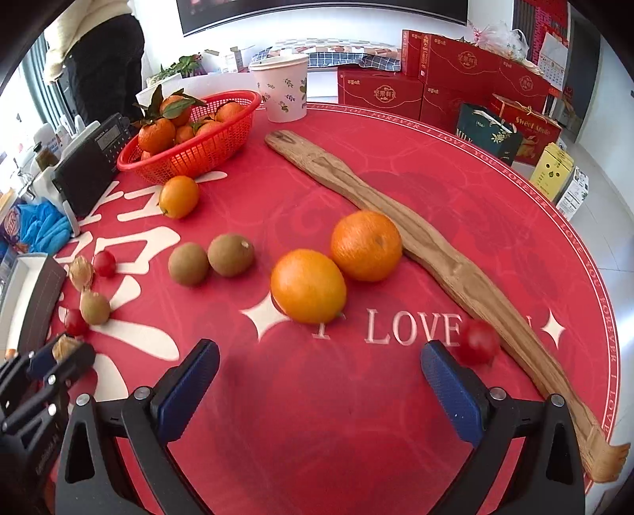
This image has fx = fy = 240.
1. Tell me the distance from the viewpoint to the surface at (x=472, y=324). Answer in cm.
10.1 centimetres
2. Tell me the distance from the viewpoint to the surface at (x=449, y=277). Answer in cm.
12.3 centimetres
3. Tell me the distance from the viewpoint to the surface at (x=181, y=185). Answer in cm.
15.6 centimetres
